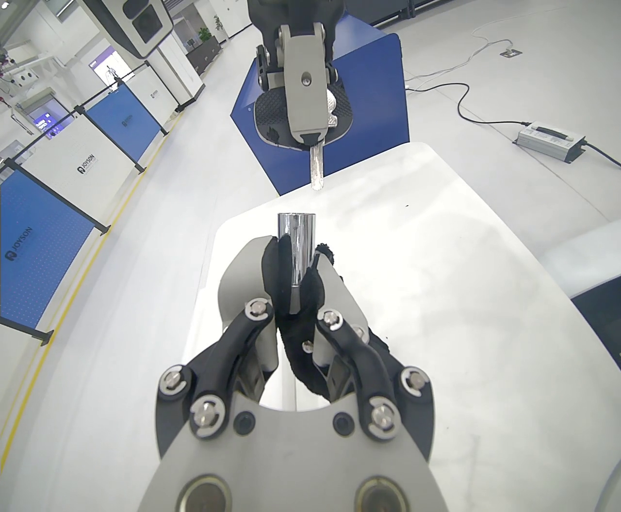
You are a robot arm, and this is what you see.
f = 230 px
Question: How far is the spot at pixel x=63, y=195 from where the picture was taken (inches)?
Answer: 101 in

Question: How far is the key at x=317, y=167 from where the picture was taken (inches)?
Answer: 6 in

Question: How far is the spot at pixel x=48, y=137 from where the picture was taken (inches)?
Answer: 106 in

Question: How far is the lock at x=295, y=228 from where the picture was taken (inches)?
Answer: 5 in

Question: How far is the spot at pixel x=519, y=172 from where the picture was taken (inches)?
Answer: 41 in

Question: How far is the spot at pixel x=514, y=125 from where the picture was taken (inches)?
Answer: 48 in

